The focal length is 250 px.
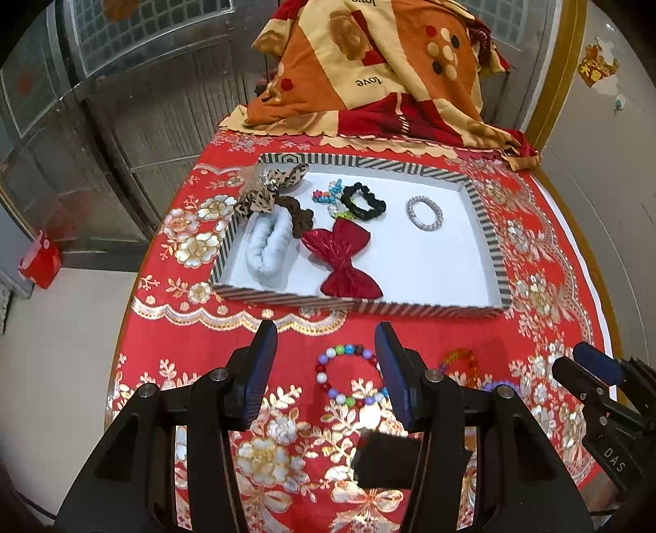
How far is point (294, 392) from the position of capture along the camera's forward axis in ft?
0.714

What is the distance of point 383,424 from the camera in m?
0.200

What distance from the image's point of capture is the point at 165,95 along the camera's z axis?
57.0 centimetres

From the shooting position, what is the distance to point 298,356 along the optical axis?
0.237 m

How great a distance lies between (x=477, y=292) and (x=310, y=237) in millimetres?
213

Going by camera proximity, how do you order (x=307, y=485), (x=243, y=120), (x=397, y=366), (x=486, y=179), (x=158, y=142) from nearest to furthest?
(x=397, y=366)
(x=307, y=485)
(x=486, y=179)
(x=243, y=120)
(x=158, y=142)

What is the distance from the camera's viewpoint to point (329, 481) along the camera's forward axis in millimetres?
170

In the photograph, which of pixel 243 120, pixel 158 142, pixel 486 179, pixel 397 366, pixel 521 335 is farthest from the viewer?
pixel 158 142

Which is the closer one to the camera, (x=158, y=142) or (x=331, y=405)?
(x=331, y=405)

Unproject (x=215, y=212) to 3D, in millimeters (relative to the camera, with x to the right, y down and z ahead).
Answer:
(-159, -80, 337)

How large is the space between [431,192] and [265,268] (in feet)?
0.924

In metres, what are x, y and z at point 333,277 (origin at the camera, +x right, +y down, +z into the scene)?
(0.008, 0.009, 0.254)

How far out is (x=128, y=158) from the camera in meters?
0.759

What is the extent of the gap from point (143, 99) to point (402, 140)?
860 millimetres

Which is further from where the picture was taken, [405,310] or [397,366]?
[405,310]

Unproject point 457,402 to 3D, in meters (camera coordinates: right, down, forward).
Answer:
(0.042, 0.042, 0.063)

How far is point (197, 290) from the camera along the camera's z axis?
27.3 cm

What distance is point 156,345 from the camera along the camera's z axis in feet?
0.763

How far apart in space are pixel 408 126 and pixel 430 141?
5.9 cm

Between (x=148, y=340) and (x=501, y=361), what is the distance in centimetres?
41.0

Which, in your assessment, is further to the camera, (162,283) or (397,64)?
(397,64)

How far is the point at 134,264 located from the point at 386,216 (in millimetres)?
1550

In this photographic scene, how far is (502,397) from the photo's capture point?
6.1 centimetres
